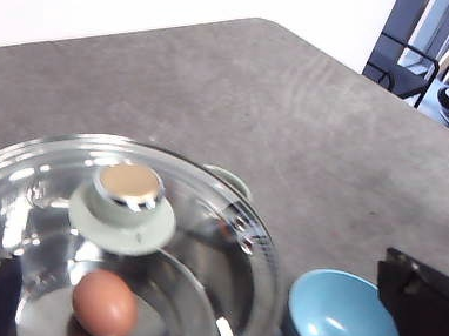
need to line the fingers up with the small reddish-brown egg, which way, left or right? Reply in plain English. Easy: left.
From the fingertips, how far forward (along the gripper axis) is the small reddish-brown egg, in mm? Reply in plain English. 215 mm forward.
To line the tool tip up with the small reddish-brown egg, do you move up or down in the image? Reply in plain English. The answer is down.
